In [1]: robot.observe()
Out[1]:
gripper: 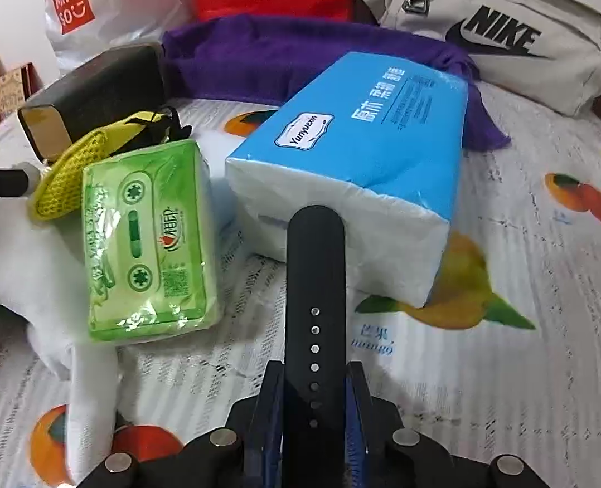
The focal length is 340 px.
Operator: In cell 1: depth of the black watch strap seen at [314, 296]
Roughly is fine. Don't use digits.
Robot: eleven centimetres
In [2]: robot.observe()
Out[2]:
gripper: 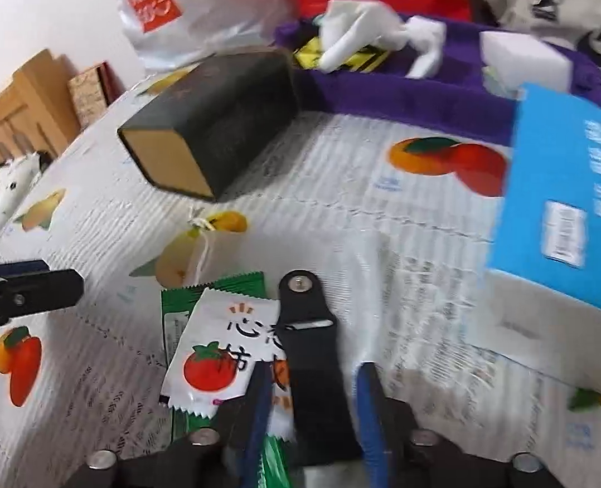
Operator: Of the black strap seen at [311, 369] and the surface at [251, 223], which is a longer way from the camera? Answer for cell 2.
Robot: the surface at [251, 223]
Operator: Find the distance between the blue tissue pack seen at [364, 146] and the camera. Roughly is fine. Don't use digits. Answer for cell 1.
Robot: twelve centimetres
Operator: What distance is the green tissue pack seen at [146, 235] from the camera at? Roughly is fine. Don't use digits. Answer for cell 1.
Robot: twelve centimetres
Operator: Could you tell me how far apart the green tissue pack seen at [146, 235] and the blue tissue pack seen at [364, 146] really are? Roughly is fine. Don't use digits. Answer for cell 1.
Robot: nine centimetres
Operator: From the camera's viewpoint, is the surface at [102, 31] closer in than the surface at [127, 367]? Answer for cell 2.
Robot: no
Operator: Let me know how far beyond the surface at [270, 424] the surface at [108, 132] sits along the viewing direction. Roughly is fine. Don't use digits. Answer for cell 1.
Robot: five centimetres
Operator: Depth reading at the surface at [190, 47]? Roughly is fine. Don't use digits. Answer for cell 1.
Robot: thirty-seven centimetres
